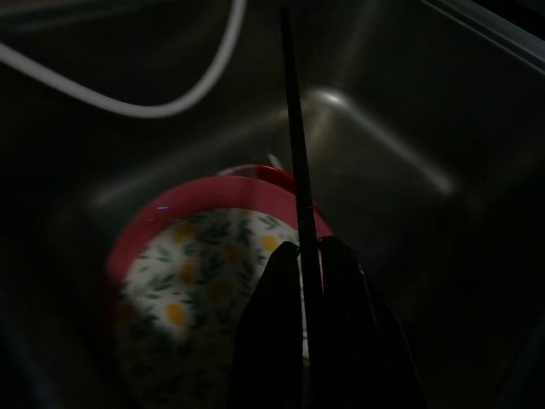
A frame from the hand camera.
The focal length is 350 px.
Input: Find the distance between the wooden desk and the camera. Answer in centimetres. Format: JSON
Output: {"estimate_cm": null}
